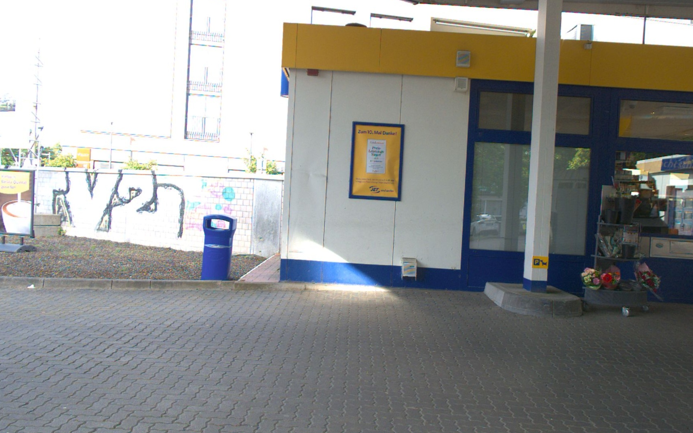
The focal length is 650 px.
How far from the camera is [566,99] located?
30.4 ft

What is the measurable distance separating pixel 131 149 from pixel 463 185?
32.8 meters

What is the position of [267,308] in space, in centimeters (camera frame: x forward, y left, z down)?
(798, 97, 108)

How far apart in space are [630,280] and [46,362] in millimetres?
7153

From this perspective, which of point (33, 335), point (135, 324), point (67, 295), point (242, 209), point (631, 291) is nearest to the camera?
point (33, 335)

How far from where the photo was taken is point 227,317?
7.46m

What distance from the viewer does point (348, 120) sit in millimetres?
9229

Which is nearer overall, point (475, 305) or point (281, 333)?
point (281, 333)

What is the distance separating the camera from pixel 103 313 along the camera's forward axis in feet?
25.1

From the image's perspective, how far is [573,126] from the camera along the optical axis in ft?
30.5

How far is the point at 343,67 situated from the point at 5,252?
7748 mm

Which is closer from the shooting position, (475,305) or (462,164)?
(475,305)

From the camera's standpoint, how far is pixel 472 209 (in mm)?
9278

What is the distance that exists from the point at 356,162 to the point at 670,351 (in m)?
4.59

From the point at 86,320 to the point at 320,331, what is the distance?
2.62 metres

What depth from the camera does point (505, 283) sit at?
359 inches

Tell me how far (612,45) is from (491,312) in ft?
13.5

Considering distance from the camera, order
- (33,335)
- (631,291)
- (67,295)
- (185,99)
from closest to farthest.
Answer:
(33,335) < (631,291) < (67,295) < (185,99)

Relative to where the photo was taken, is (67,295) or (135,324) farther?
(67,295)

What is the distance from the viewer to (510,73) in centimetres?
910

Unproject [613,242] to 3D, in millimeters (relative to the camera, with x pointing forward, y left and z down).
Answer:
(8407, -3470, 322)

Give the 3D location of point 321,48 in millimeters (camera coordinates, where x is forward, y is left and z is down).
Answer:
(9088, 342, -2251)

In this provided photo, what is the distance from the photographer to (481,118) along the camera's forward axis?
9.26m
